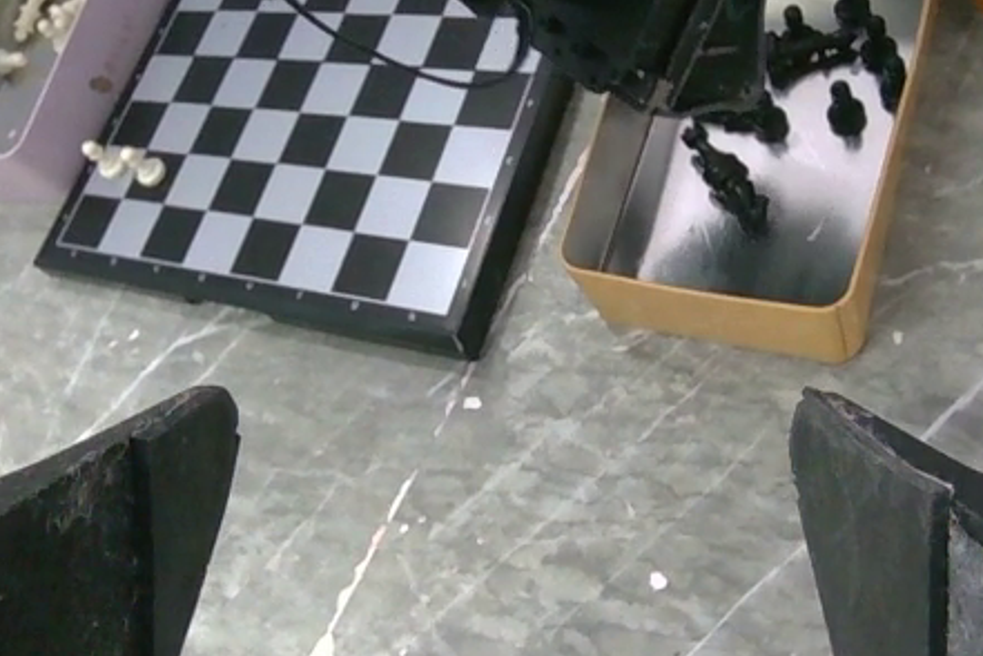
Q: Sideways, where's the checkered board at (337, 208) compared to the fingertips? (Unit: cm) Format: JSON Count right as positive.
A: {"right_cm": -9.9}
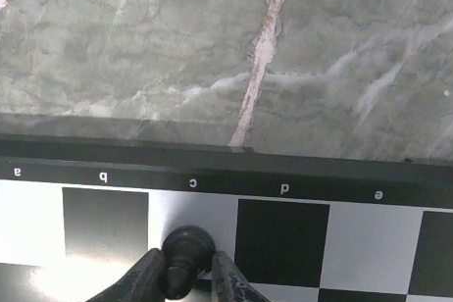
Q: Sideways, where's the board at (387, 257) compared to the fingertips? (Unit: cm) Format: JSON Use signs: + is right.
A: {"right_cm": 7.1}
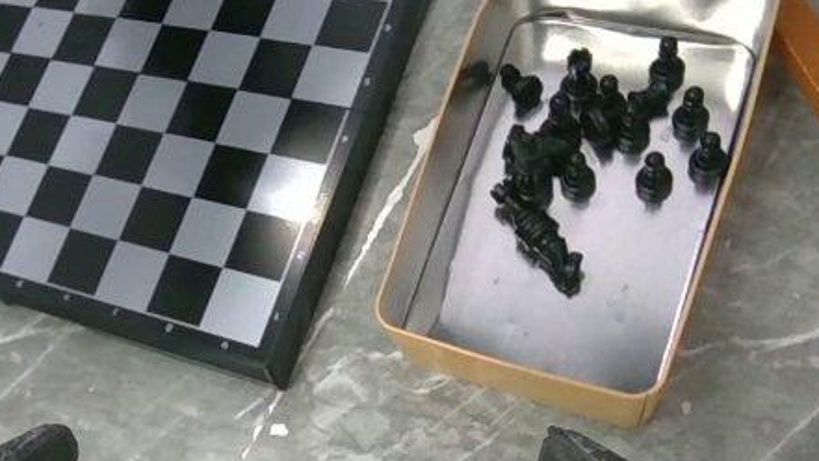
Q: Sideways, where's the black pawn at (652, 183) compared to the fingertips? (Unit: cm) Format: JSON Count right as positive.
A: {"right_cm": 14.4}
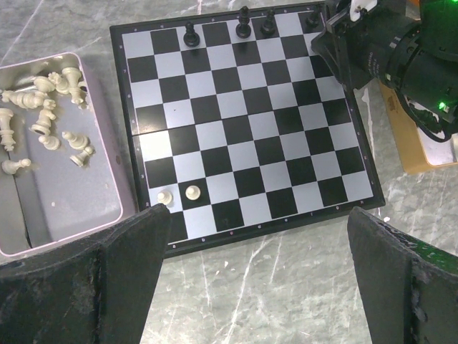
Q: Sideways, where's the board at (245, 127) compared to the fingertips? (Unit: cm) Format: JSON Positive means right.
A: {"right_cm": -2.6}
